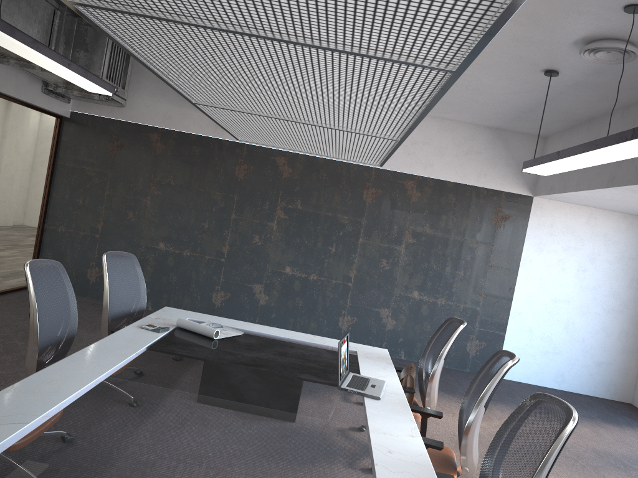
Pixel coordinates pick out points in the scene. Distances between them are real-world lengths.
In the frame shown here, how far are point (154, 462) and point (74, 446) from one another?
0.98ft

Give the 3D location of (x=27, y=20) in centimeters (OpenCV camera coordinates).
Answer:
(-254, -191, 482)

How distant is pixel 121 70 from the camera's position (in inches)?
242

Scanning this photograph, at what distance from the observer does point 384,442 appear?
2.60m

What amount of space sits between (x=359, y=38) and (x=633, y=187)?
14.3ft

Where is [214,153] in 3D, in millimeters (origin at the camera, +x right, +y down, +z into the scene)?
(-1444, -1186, 7646)

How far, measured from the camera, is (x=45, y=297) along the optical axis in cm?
324

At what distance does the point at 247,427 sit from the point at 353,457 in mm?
490

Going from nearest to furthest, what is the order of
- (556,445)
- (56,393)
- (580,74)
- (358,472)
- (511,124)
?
(556,445)
(358,472)
(56,393)
(580,74)
(511,124)

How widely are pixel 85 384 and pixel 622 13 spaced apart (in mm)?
3790

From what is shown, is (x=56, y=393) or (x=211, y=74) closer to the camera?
(x=56, y=393)

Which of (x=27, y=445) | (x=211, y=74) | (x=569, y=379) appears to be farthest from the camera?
(x=569, y=379)

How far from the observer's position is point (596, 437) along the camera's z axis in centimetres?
576

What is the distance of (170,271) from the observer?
25.4 feet

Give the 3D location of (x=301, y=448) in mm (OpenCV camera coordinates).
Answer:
(-76, 899, 2369)

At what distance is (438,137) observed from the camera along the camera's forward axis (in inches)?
297

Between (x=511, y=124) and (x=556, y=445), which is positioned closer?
(x=556, y=445)

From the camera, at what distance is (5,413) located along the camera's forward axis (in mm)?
2171

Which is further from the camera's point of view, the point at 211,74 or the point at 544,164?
the point at 544,164

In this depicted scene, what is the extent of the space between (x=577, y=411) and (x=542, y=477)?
524 centimetres

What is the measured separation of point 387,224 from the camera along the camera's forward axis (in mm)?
7608

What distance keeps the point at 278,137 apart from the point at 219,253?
3447 mm

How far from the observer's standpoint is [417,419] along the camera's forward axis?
4.01 meters
